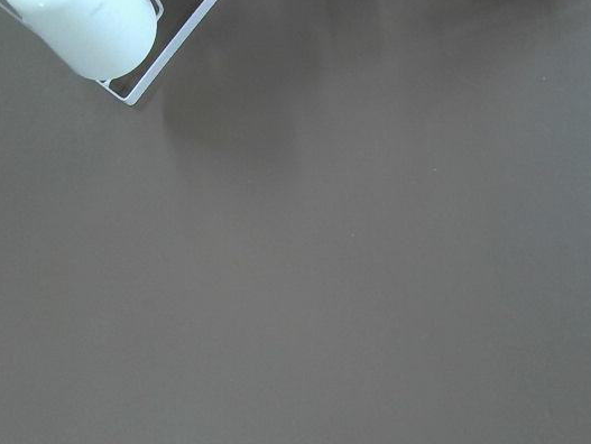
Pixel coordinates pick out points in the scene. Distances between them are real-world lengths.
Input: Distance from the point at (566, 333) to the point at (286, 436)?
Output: 0.234 m
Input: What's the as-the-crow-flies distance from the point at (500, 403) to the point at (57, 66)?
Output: 0.477 m
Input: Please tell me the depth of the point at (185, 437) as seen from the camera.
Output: 0.430 m
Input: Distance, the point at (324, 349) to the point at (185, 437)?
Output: 0.134 m
